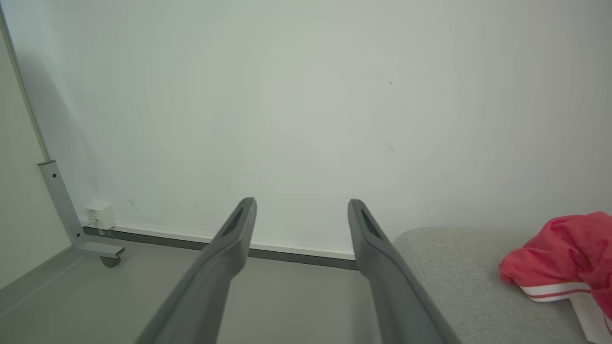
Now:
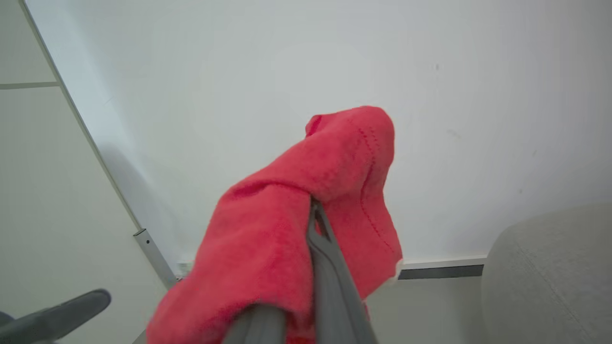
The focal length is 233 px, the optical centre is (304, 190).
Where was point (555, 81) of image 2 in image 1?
[474, 125]
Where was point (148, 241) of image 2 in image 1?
[55, 174]
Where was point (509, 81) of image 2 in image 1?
[441, 115]
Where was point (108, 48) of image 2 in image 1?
out of view
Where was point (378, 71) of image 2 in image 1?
[341, 69]
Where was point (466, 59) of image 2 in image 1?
[414, 84]
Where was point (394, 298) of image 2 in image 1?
[305, 279]
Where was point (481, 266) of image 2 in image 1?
hidden
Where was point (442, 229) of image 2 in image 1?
hidden
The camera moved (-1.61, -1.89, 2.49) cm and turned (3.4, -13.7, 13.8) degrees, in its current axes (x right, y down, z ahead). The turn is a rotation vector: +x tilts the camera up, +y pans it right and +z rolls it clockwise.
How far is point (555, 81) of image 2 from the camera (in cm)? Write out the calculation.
Same point in image 1: (474, 125)
Lens distortion: too large to triangulate
Estimated depth: about 44.4 cm
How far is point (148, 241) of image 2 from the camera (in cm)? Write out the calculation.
Same point in image 1: (55, 174)
Lens distortion: too large to triangulate
Estimated depth: about 82.7 cm
